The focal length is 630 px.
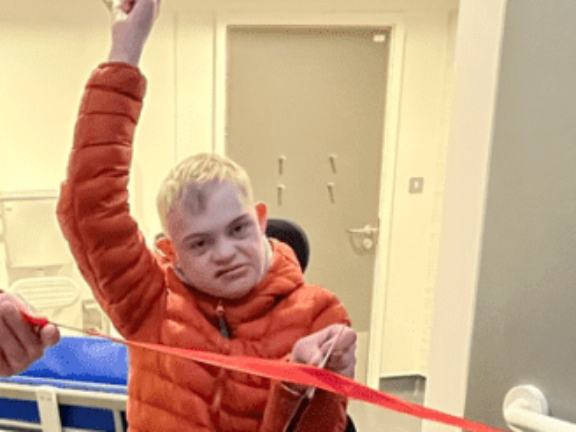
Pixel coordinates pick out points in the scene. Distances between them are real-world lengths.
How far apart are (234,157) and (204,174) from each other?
2506mm

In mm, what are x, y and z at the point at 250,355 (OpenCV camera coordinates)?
(-72, 235, 1062)

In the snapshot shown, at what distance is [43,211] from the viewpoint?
308cm

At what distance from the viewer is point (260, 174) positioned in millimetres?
3623

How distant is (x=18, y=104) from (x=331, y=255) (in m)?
1.97

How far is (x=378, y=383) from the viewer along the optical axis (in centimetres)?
411

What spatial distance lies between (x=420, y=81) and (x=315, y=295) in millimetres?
2907

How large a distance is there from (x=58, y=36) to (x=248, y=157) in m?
1.22

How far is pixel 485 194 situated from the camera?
1157 millimetres

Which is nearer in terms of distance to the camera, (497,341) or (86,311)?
(497,341)

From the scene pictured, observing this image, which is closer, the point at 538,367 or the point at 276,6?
the point at 538,367

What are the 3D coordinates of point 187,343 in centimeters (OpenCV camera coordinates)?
(-18, 22, 106)

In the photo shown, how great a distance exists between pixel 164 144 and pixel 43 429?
195 cm

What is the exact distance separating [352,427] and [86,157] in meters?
0.74

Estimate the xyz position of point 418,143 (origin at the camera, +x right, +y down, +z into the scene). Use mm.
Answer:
(683, -409, 3898)

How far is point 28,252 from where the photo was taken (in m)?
3.07

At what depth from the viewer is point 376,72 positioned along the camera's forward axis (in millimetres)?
3769

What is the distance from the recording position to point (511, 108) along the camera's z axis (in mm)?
1109

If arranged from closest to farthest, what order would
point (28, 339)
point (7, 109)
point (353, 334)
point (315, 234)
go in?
1. point (28, 339)
2. point (353, 334)
3. point (7, 109)
4. point (315, 234)

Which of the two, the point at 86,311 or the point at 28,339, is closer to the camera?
the point at 28,339

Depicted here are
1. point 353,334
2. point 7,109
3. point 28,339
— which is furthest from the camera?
point 7,109

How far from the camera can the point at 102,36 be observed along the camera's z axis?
10.2 feet

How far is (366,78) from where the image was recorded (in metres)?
3.75
